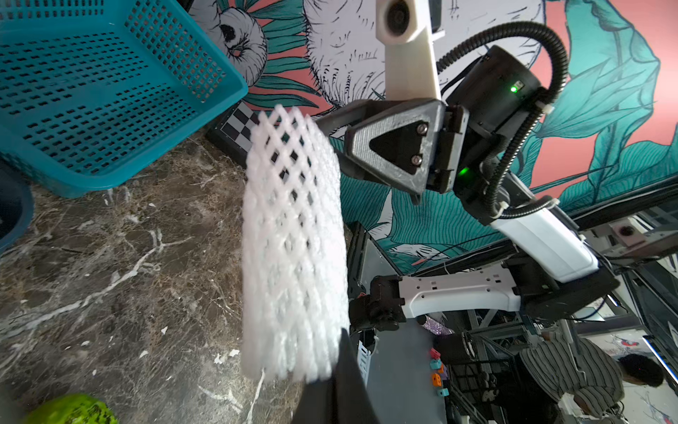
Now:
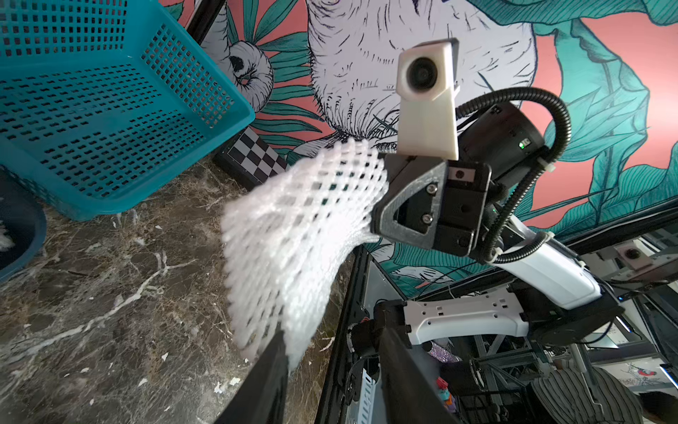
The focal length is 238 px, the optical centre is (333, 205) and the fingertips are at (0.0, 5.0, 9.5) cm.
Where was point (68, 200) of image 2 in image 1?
[55, 177]
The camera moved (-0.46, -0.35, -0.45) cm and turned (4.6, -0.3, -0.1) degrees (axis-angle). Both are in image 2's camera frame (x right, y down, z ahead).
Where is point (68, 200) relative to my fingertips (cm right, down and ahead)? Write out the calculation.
In image 1: (55, 177)
Lens distortion: small, but non-square pixels can throw off triangulation
Estimated depth ≈ 20.8 cm
Right of the camera = (x − centre x) × depth ÷ focal length = (68 − 333) × 20.8 ÷ 238 = -23.2 cm
Down from the camera = (y − centre y) × depth ÷ focal length = (200 − 205) × 20.8 ÷ 238 = -0.4 cm
Offset = (right, down, depth) − fingertips = (-23.2, -0.4, 20.8) − (0.0, 5.0, 9.5) = (-23.2, -5.4, 11.3) cm
Would closing now pinch that exact spot? no
